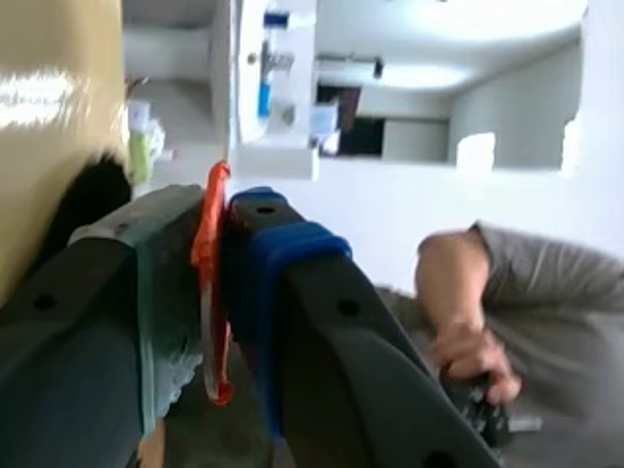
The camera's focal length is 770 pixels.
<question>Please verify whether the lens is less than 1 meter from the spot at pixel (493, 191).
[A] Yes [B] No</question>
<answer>B</answer>
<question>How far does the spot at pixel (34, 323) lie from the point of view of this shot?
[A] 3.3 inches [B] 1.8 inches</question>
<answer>A</answer>
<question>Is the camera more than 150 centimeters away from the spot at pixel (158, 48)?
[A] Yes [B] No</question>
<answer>A</answer>
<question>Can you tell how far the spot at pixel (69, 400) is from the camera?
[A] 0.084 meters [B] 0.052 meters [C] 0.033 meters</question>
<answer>A</answer>
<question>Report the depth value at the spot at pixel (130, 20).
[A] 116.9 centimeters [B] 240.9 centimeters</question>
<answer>B</answer>
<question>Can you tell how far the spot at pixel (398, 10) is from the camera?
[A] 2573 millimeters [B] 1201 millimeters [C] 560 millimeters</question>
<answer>A</answer>
